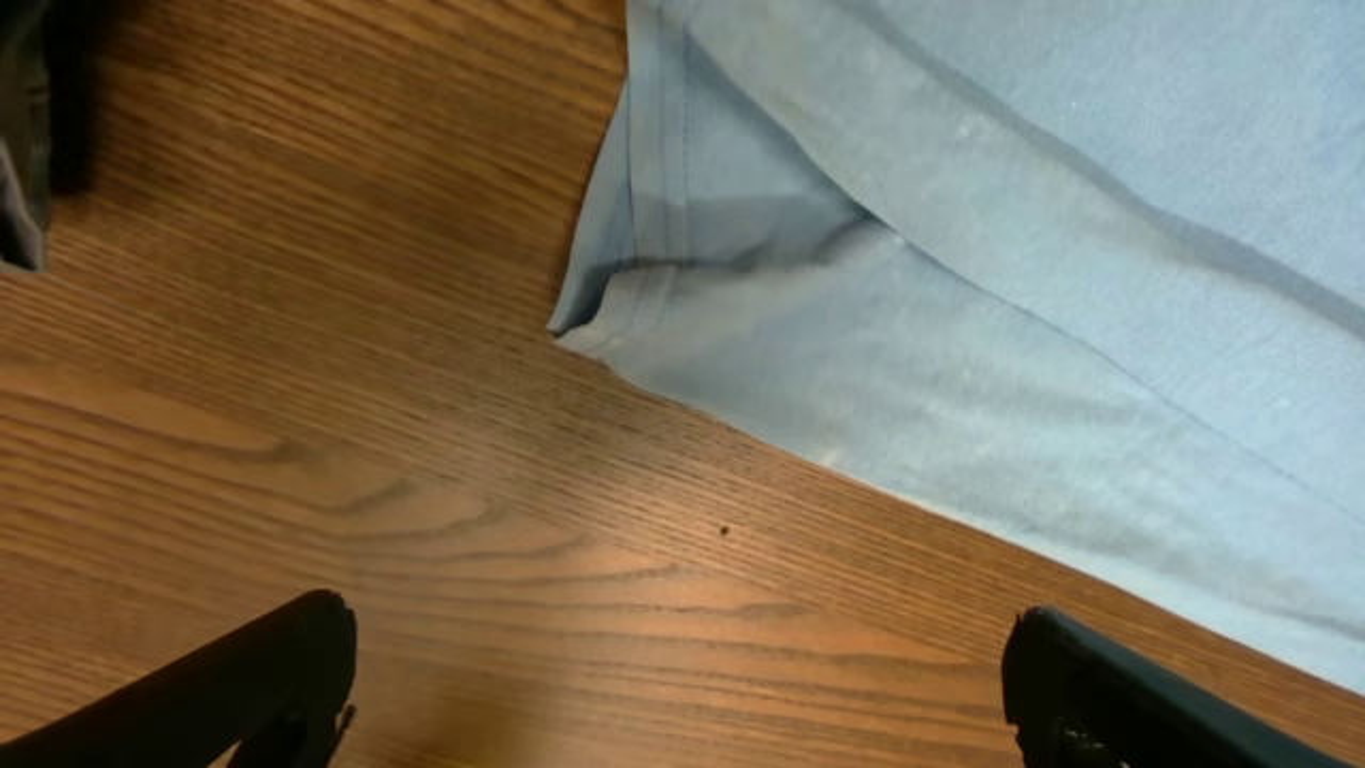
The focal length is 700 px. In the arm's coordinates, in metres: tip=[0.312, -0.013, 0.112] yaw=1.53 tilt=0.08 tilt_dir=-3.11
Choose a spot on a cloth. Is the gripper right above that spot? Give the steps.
Cloth: at (969, 242)
Where the gripper would land: (684, 352)
Offset right in the image ≈ 0.079 m
Offset up in the image ≈ 0.034 m
Image right, in the arm's axes = (cos(yaw), sin(yaw)) = (cos(1.53), sin(1.53)) = (0.041, 0.999)
Image up, in the arm's axes = (-sin(yaw), cos(yaw)) = (-0.999, 0.041)
Move = offset right * image right + offset up * image up = 0.079 * (0.041, 0.999) + 0.034 * (-0.999, 0.041) = (-0.031, 0.080) m
Goal = tip + move = (0.312, -0.013) + (-0.031, 0.080) = (0.281, 0.067) m
Distance to move = sqrt((-0.031)^2 + 0.080^2) = 0.086 m
Lined up (within 0.02 m)? 0.086 >= 0.02, so no
